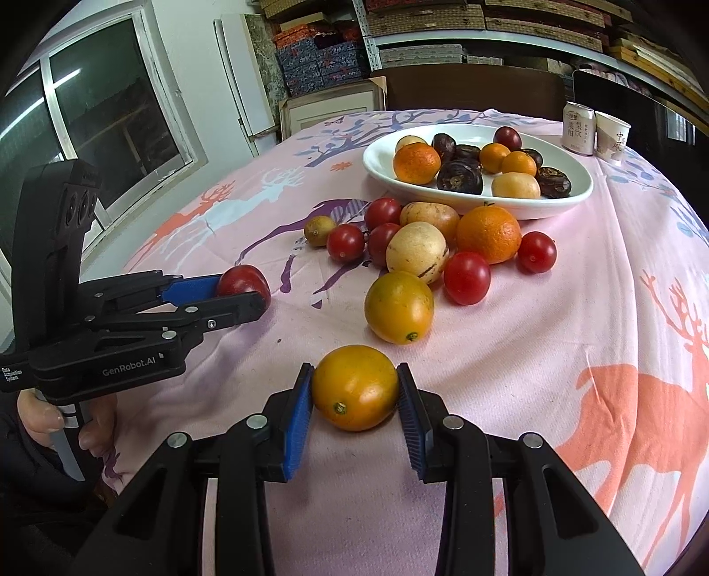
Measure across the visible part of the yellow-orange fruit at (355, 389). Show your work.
Actual size ≈ 3.7 cm
Edges: (355, 344), (355, 432)
Apparent size = 432 − 344 = 88 px
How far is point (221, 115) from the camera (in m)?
1.051
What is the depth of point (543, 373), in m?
0.109
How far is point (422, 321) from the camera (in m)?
0.129
